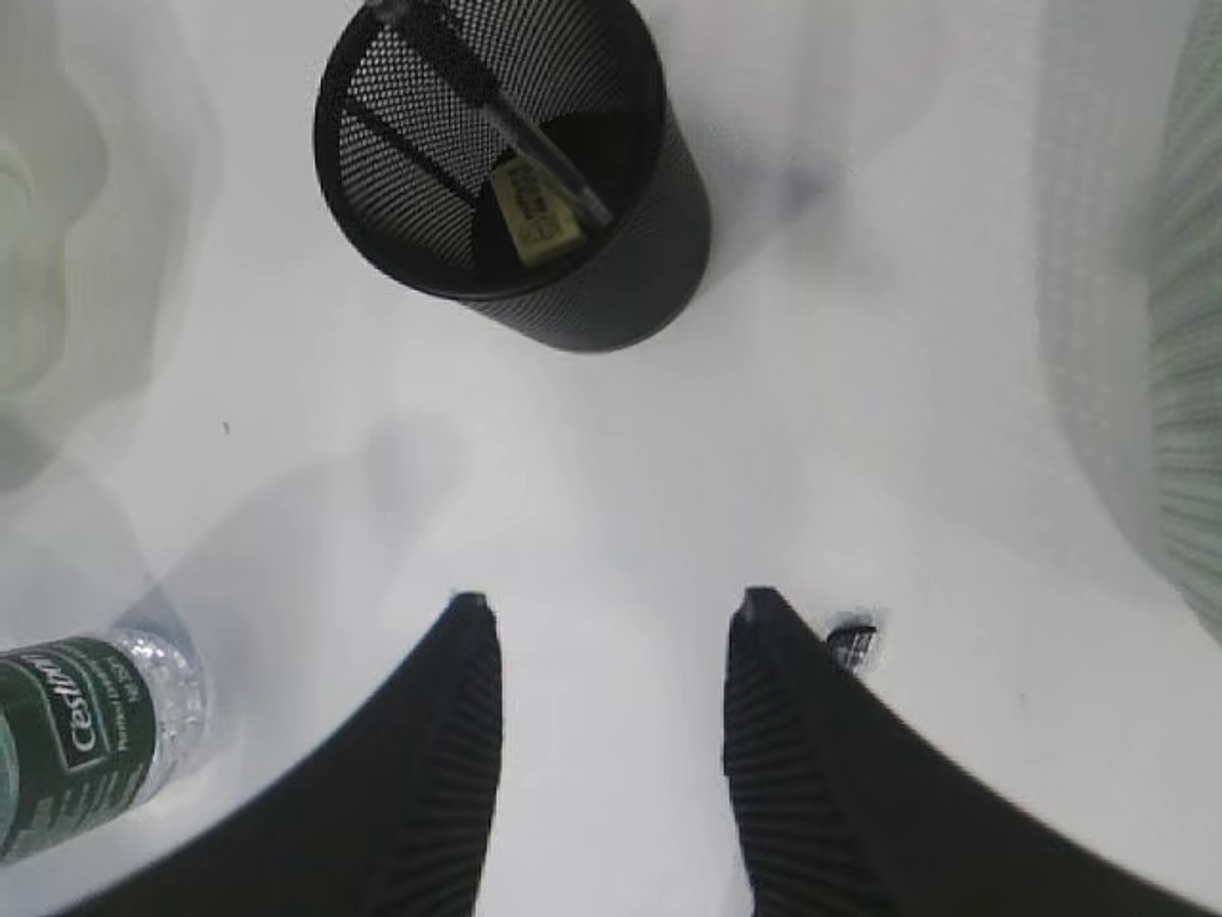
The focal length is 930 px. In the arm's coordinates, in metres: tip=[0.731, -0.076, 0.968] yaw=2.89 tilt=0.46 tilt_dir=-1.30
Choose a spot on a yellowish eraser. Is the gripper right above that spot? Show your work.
Yellowish eraser: at (535, 211)
Where the gripper would land: (728, 483)
Offset right in the image ≈ -0.061 m
Offset up in the image ≈ 0.086 m
Image right, in the arm's axes = (cos(yaw), sin(yaw)) = (cos(2.89), sin(2.89)) = (-0.969, 0.249)
Image up, in the arm's axes = (-sin(yaw), cos(yaw)) = (-0.249, -0.969)
Move = offset right × image right + offset up × image up = -0.061 × (-0.969, 0.249) + 0.086 × (-0.249, -0.969) = (0.038, -0.099) m
Target = tip + move = (0.731, -0.076) + (0.038, -0.099) = (0.769, -0.175) m
Length of the move = √(0.038² + (-0.099)²) = 0.106 m
Lined up (within 0.02 m)? 0.106 ≥ 0.02, so no
